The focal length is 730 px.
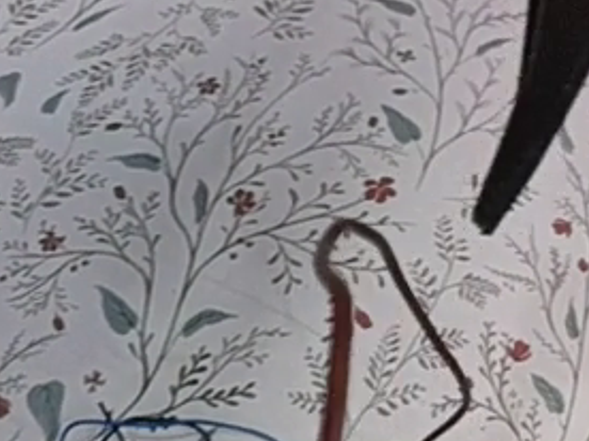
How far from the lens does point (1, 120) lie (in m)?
0.428

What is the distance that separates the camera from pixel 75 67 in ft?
1.488

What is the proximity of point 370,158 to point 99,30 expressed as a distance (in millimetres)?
208

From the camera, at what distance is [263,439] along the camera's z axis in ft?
1.047

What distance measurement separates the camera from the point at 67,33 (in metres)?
0.472

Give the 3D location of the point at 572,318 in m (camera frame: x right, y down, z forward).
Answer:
(0.144, 0.049, 0.354)

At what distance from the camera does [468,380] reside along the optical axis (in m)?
0.336

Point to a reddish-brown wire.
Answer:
[342, 376]

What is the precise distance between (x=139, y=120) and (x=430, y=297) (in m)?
0.199

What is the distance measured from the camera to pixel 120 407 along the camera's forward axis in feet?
1.071

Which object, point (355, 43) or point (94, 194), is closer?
point (94, 194)

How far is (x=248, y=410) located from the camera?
0.328 m

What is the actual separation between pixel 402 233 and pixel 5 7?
13.13 inches

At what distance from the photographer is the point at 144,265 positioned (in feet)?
1.213

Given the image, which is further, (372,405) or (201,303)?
(201,303)

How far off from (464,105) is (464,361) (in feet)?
0.547

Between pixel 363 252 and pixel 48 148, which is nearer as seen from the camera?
pixel 363 252

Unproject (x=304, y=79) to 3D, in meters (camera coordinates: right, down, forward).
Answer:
(0.007, -0.087, 0.445)
